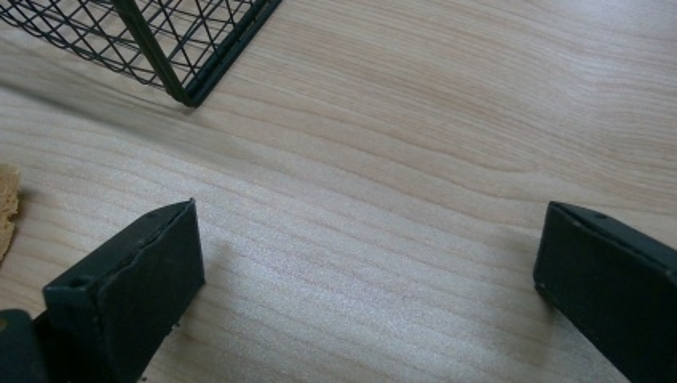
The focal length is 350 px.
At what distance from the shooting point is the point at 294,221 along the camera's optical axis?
0.10 metres

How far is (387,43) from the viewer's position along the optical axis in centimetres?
13.7

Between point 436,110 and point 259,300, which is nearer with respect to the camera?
point 259,300

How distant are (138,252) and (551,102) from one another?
135 millimetres

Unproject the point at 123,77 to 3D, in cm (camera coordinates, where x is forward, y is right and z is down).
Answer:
(13.0, -8.1, -4.3)

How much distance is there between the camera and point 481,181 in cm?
10.9

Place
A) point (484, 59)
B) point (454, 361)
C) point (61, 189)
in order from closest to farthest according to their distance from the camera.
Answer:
1. point (454, 361)
2. point (61, 189)
3. point (484, 59)

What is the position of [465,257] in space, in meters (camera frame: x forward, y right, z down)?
(0.098, 0.036, 0.019)

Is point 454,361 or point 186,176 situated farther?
point 186,176

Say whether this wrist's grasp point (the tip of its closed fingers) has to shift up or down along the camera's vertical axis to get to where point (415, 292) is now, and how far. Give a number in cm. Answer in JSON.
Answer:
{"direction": "down", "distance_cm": 2.1}

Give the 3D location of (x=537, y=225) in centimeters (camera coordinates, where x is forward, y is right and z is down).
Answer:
(10.2, 5.9, 1.0)

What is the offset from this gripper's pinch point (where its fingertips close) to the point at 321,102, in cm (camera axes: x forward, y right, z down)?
(1.1, -1.5, -3.8)

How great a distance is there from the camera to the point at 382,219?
103 millimetres

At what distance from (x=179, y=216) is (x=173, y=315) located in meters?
0.02

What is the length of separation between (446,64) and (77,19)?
152 mm

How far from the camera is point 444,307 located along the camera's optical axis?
0.302ft

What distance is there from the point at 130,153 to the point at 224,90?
39 millimetres

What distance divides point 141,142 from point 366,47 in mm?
90

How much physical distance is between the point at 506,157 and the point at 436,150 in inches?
0.90

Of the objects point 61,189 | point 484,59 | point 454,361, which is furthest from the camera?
point 484,59

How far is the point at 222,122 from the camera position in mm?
120

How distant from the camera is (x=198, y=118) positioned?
12.0 cm

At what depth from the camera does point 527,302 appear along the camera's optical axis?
3.64 inches

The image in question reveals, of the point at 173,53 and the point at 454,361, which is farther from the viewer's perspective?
the point at 173,53

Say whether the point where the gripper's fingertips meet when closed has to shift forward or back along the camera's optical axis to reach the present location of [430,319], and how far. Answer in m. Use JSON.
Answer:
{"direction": "back", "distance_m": 0.022}

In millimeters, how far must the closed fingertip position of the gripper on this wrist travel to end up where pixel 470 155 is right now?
39

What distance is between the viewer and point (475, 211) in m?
0.10
